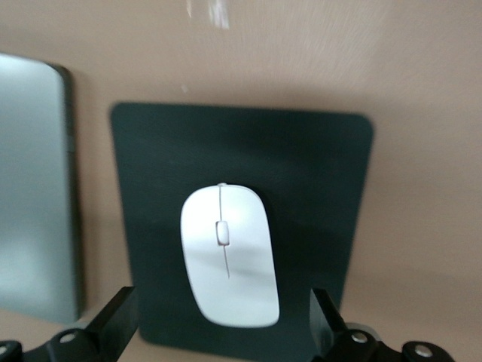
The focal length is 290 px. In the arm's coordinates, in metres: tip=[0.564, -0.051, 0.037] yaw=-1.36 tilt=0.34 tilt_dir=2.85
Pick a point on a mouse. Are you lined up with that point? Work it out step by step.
Mouse: pixel (224, 228)
Going straight down, the gripper lands at: (236, 258)
Error right in the image ≈ -0.008 m
Error up in the image ≈ 0.021 m
Image right, in the arm's axes = (cos(yaw), sin(yaw)) = (cos(-1.36), sin(-1.36)) = (0.209, -0.978)
Image up, in the arm's axes = (-sin(yaw), cos(yaw)) = (0.978, 0.209)
Move = error right · image right + error up · image up = -0.008 · (0.209, -0.978) + 0.021 · (0.978, 0.209) = (0.019, 0.012) m
New position = tip + move = (0.564, -0.051) + (0.019, 0.012) = (0.583, -0.039) m
Distance to move = √(0.019² + 0.012²) = 0.022 m
Lined up (within 0.02 m)? 0.022 ≥ 0.02, so no
